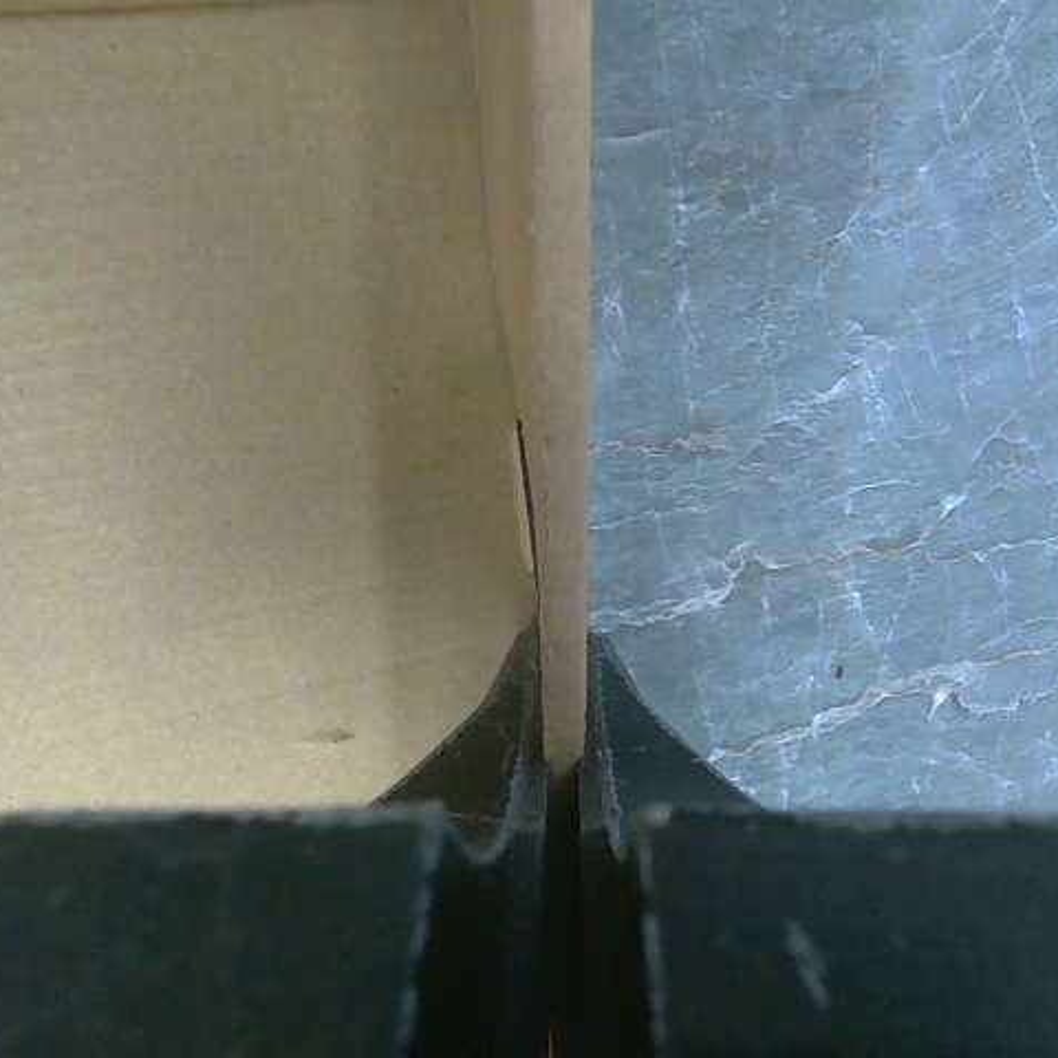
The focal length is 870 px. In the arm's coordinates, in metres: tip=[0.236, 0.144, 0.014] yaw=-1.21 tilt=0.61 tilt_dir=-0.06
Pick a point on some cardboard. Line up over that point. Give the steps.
Cardboard: at (203, 563)
Where the gripper would land: (561, 640)
Error right in the image: about -0.056 m
Error up in the image: about 0.022 m
Image right, in the arm's axes = (cos(yaw), sin(yaw)) = (cos(-1.21), sin(-1.21)) = (0.353, -0.936)
Image up, in the arm's axes = (-sin(yaw), cos(yaw)) = (0.936, 0.353)
Move = error right * image right + error up * image up = -0.056 * (0.353, -0.936) + 0.022 * (0.936, 0.353) = (0.001, 0.060) m
Goal = tip + move = (0.236, 0.144) + (0.001, 0.060) = (0.237, 0.204) m
Length of the move = sqrt(0.001^2 + 0.060^2) = 0.060 m
Lined up to begin with (within 0.02 m)? 0.060 >= 0.02, so no
